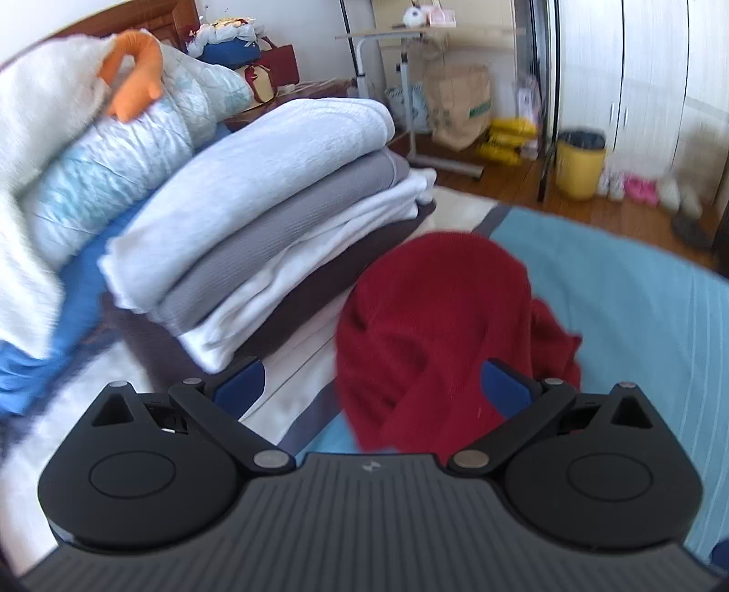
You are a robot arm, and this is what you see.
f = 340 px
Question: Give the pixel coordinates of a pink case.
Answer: Not in frame

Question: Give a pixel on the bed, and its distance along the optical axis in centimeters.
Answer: (638, 308), 31.4 centimetres

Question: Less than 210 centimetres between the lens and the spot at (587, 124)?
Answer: Yes

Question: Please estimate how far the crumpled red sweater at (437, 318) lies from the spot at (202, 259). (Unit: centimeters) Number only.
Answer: 16.3

